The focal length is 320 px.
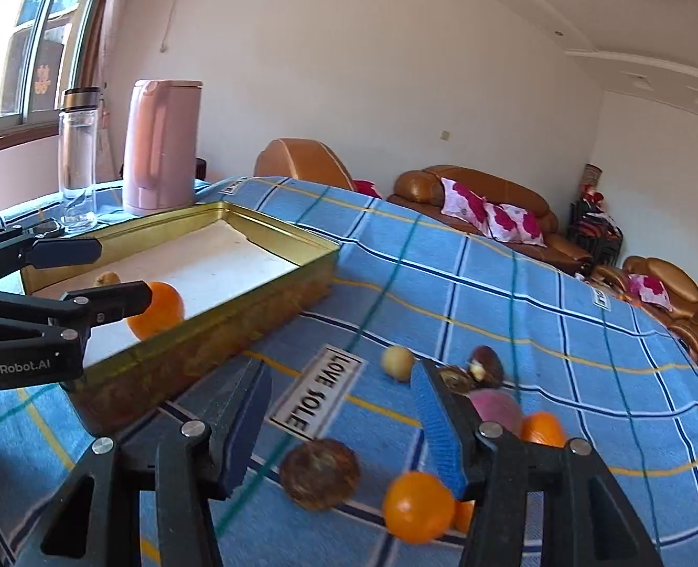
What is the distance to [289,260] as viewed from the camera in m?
0.376

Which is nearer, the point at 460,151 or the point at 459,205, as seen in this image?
the point at 459,205

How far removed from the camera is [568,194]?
11.258 ft

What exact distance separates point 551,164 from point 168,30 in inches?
163.78

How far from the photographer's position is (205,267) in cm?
32.6

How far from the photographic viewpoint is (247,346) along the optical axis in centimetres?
24.0

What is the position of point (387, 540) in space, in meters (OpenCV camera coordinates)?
(0.021, 0.132, 0.126)

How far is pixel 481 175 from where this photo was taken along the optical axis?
276.9 centimetres

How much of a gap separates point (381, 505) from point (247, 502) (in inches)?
2.82

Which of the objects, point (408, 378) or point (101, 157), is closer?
point (408, 378)

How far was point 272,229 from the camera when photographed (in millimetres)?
376

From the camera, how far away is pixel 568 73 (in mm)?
2612

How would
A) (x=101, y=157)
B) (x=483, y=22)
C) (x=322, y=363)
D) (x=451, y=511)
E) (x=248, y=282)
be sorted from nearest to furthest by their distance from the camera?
(x=451, y=511) < (x=322, y=363) < (x=248, y=282) < (x=101, y=157) < (x=483, y=22)

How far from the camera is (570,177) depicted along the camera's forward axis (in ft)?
10.926

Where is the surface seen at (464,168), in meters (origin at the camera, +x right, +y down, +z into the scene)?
(1.148, -1.132, 2.891)

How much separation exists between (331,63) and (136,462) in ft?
8.971

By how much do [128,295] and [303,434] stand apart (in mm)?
128

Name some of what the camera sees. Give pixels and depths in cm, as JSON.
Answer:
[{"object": "brown fruit", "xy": [320, 473], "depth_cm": 13.7}, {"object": "blue cloth", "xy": [518, 299], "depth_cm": 37.3}]
